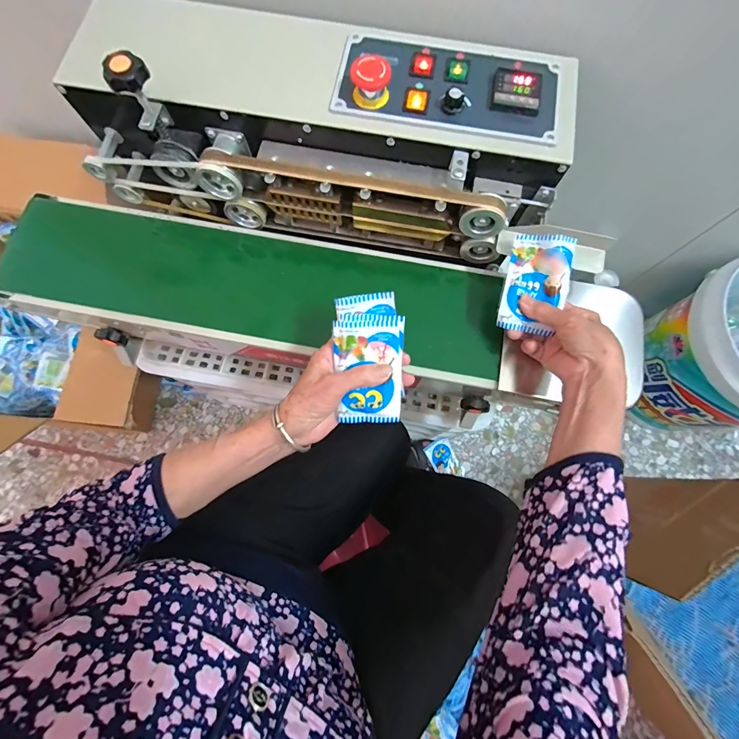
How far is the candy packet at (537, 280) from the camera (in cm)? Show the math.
Opposite edges: (548, 234), (527, 334)
Real size ≈ 11.0 cm
Size in the image = √((548 - 527)² + (334 - 234)²) = 102 px
Focal length ≈ 350 px
Distance = focal length × real size / size in the image = 350 × 11.0 / 102 = 37.7 cm
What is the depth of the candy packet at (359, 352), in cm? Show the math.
Opposite edges: (368, 314), (368, 423)
Real size ≈ 10.7 cm
Size in the image = 423 - 314 = 109 px
Distance = focal length × real size / size in the image = 350 × 10.7 / 109 = 34.4 cm
